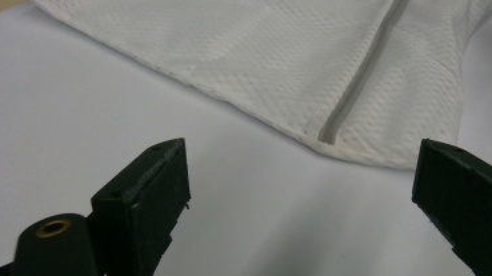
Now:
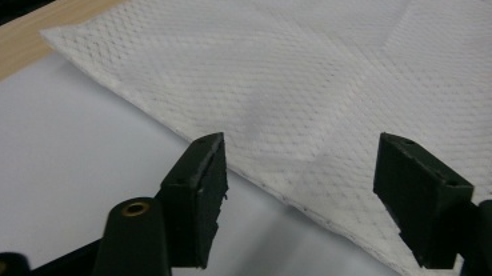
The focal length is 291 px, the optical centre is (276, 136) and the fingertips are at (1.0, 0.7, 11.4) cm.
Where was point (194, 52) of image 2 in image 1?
[133, 2]
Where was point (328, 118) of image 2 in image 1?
[229, 38]
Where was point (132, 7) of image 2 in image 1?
out of view
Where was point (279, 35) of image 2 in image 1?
out of view
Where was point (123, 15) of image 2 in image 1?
out of view
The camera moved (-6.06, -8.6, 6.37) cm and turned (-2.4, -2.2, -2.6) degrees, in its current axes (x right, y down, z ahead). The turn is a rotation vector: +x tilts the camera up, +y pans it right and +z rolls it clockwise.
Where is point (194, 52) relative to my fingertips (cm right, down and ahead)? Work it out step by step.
In image 1: (133, 2)
Lens distortion: small
Without the rotation = (133, 2) rotated by (2.4, 2.2, 2.6) degrees = (150, -17)
Parallax in y = -17 - 52 = -69 px
Pixels from centre = -17 - 136 = -153 px
Depth = (focal length × move down - pixels from centre × move ahead) / parallax = (291 × (-8.6) - (-153) × 6.37) / (-69) = (-2502.6 - (-974.61)) / (-69) = -1527.99 / (-69) = 22.1 cm
Right of the camera = (x - centre x) × depth / focal length = (194 - 276) × 22.1 / 291 = -6.2 cm
Down from the camera = (y - centre y) × depth / focal length = (52 - 136) × 22.1 / 291 = -6.4 cm
Offset = (right, down, depth) - fingertips = (-6.2, -6.4, 22.1) - (1.0, 0.7, 11.4) = (-7.2, -7.1, 10.7) cm
Between the fingers? no
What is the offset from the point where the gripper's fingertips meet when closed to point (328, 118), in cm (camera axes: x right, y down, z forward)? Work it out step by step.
In image 1: (229, 38)
Lens distortion: small
Without the rotation = (229, 38) rotated by (2.4, 2.2, 2.6) degrees = (245, 23)
Parallax in y = 23 - 118 = -95 px
Pixels from centre = 23 - 136 = -113 px
Depth = (focal length × move down - pixels from centre × move ahead) / parallax = (291 × (-8.6) - (-113) × 6.37) / (-95) = (-2502.6 - (-719.81)) / (-95) = -1782.79 / (-95) = 18.8 cm
Right of the camera = (x - centre x) × depth / focal length = (328 - 276) × 18.8 / 291 = 3.4 cm
Down from the camera = (y - centre y) × depth / focal length = (118 - 136) × 18.8 / 291 = -1.2 cm
Offset = (right, down, depth) - fingertips = (3.4, -1.2, 18.8) - (1.0, 0.7, 11.4) = (2.4, -1.9, 7.4) cm
Between the fingers? no
